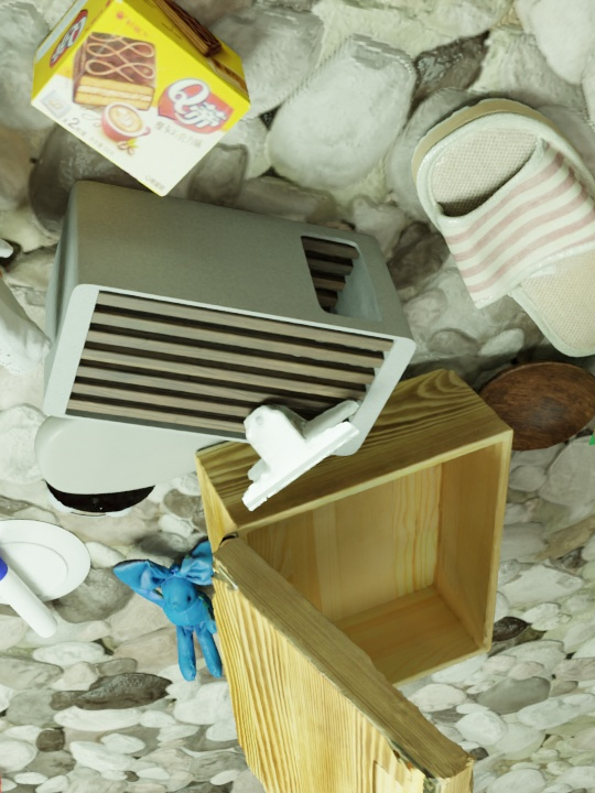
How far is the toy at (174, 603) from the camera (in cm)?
98.9
